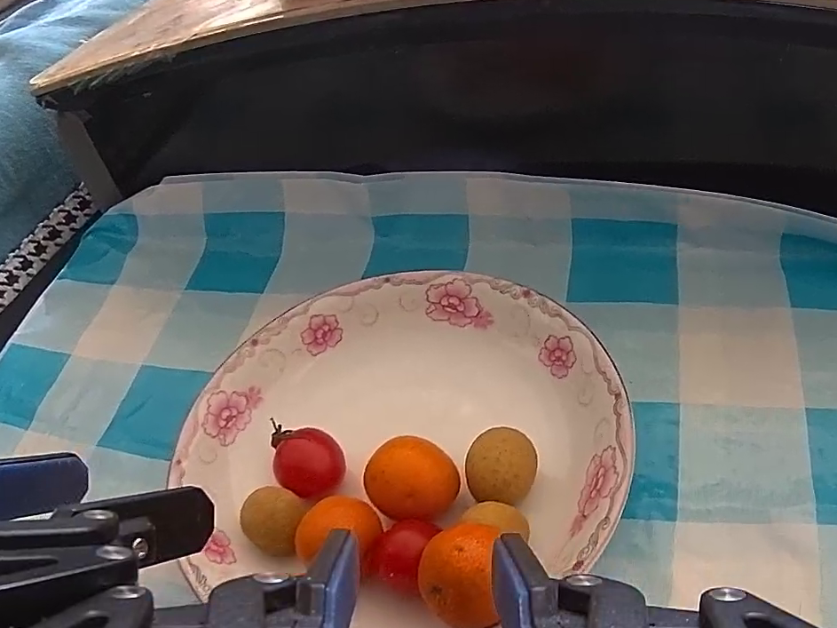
estimated width of the round red fruit at x=309, y=465 (cm) ... 2.9
closer: the plate at x=447, y=356 or the round red fruit at x=309, y=465 ... round red fruit
distance the plate at x=447, y=356 to the round red fruit at x=309, y=465 (cm) ... 8.1
